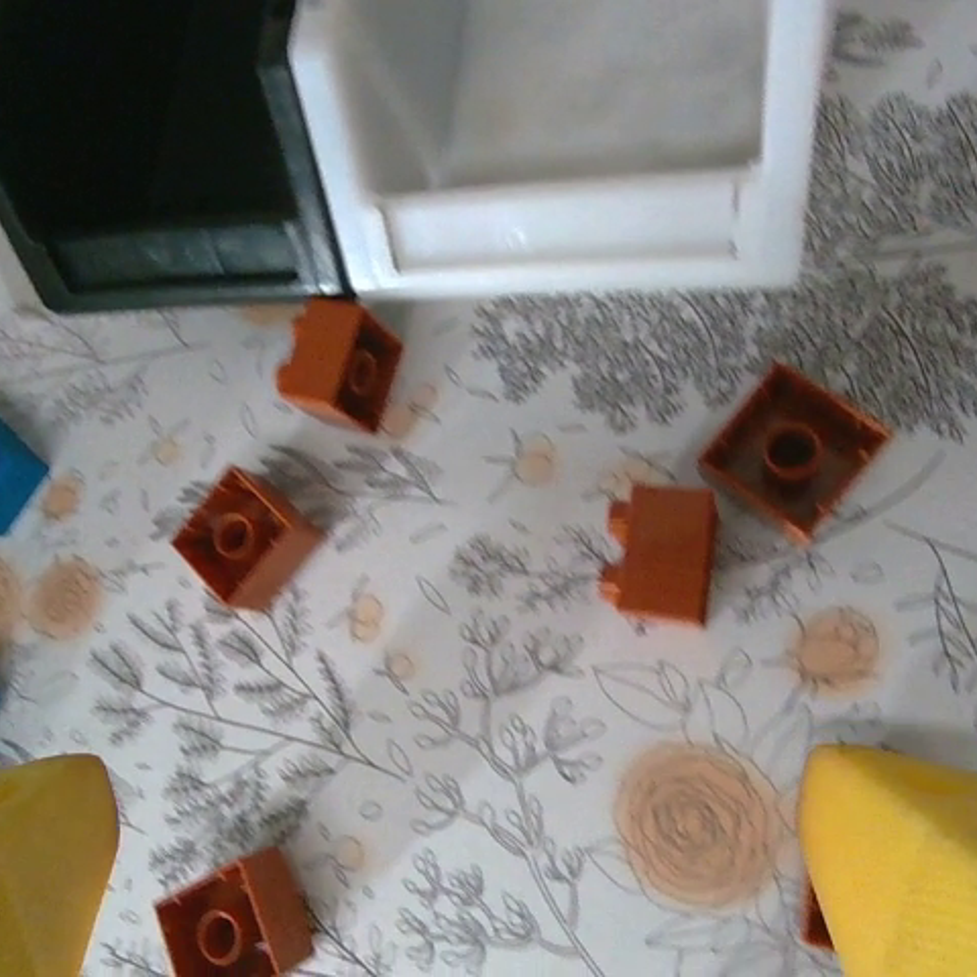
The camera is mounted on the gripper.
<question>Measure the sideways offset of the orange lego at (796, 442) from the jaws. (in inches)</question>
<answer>3.3 inches right.</answer>
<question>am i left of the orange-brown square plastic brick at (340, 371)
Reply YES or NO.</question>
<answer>NO.</answer>
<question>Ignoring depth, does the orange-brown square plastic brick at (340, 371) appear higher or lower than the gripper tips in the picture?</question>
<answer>Higher.</answer>
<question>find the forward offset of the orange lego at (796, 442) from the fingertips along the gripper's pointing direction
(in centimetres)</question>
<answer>10.8 centimetres.</answer>
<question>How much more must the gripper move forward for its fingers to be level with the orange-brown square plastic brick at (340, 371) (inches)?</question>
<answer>5.9 inches.</answer>
